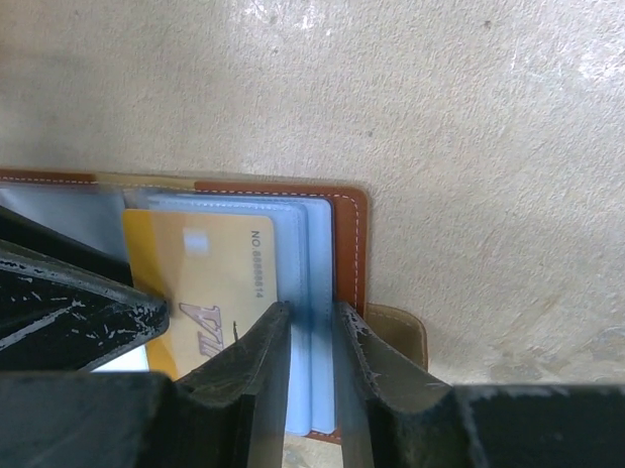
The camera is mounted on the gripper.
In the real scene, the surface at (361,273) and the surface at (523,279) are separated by 51 millimetres, point to point.
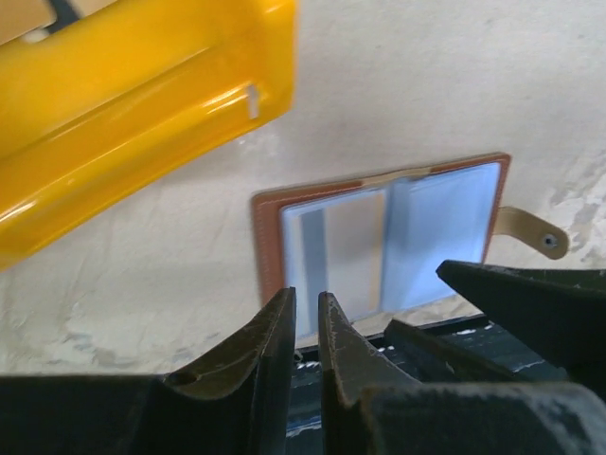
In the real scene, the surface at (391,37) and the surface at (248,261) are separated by 130 millimetres, point to point.
